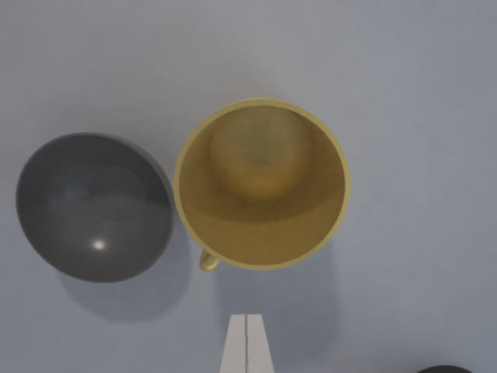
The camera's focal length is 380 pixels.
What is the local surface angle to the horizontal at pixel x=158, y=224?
40°

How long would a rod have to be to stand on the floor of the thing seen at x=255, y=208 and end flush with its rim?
103 millimeters

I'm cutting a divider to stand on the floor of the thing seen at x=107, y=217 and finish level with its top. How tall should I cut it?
45 millimeters

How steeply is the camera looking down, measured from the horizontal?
74°

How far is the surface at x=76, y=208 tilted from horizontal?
31°

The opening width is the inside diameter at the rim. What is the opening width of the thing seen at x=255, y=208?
91 millimeters

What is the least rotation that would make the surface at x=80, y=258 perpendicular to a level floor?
24°

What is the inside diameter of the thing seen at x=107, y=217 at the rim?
115 millimeters

